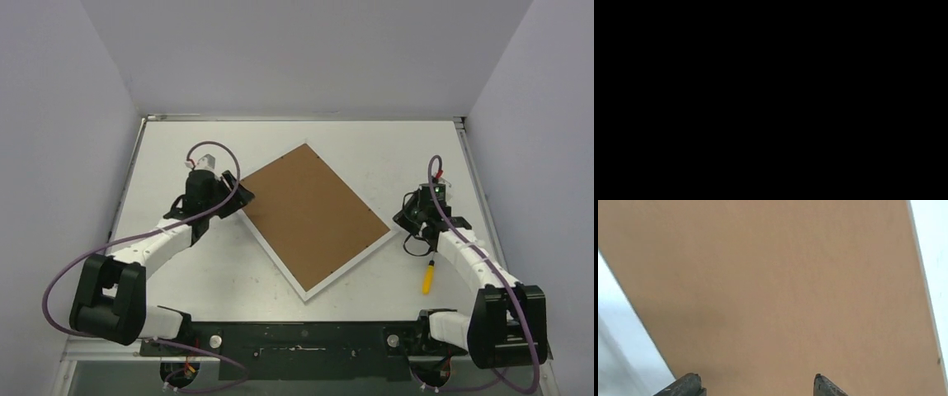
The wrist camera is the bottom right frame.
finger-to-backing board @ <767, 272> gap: 0.121 meters.
